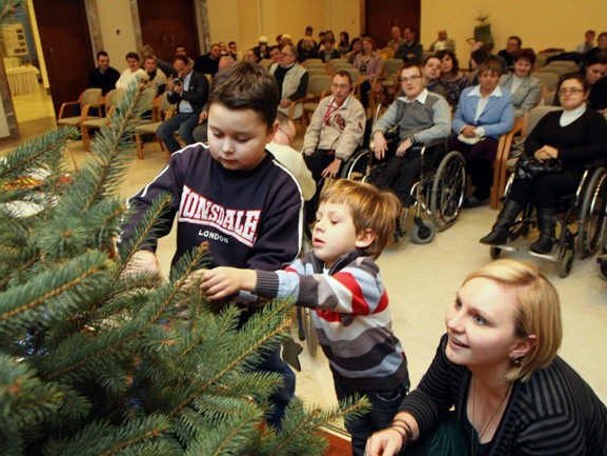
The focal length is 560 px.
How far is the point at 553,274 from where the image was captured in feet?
12.3

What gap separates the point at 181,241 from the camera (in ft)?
5.17

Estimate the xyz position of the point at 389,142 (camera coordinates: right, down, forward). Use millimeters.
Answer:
(711, -703, 4613)

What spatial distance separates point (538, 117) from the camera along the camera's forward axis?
4.48m

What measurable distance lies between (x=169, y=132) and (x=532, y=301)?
6.13 m

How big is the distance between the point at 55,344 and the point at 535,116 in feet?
14.7

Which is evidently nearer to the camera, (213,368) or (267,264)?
(213,368)

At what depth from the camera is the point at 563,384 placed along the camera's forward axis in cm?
124

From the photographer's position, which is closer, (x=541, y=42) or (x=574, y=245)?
(x=574, y=245)

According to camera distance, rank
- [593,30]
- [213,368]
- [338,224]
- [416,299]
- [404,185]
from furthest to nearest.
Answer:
[593,30], [404,185], [416,299], [338,224], [213,368]

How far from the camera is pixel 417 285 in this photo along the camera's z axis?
369 cm

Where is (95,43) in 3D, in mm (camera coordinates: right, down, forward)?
(-3905, -3451, 10370)

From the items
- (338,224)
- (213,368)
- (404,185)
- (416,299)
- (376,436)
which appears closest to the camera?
(213,368)

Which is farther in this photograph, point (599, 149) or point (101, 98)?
point (101, 98)

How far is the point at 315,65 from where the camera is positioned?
9740 mm

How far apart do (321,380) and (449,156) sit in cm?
229

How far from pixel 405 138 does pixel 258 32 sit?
1019 centimetres

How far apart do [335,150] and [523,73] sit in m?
2.26

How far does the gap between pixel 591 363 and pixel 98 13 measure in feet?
33.8

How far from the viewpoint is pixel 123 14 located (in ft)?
35.1

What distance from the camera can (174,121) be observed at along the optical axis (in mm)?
6837

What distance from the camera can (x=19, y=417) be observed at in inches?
19.7

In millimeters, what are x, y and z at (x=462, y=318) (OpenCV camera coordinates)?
(363, 207, 1281)
